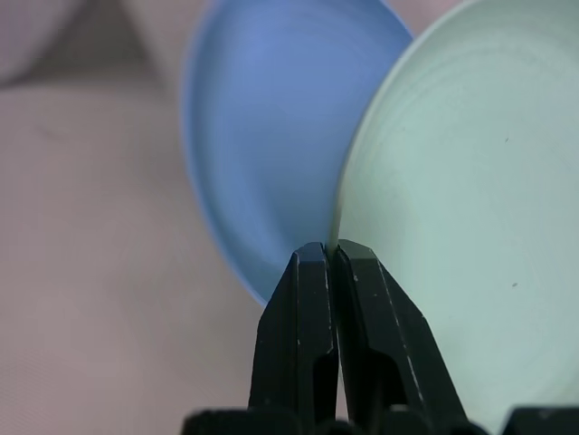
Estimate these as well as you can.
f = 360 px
Between pixel column 352, row 14 and pixel column 526, row 56, what's closest to the camera?
[a] pixel column 526, row 56
[b] pixel column 352, row 14
a
What's the z-distance of pixel column 306, row 325 from the camera?
[a] 1.1 in
[b] 0.7 in
[c] 2.6 in
[d] 1.7 in
c
Between pixel column 352, row 14 and pixel column 306, row 325, what's the distance?
[a] 7.8 in
[b] 67.0 in
[c] 16.0 in
[d] 32.7 in
a
what is distance of pixel column 210, row 63 to the camera
[a] 5.9 in
[b] 3.2 in
[c] 1.8 in
[d] 10.9 in
a
Tell me the distance from the viewpoint to pixel column 453, row 295.
[a] 5.5 in
[b] 3.8 in
a
distance from camera to pixel column 475, row 247?
[a] 5.5 in
[b] 10.7 in
a
How far is pixel column 296, row 123 from me, looking through this camera?
[a] 7.1 in
[b] 3.7 in
a
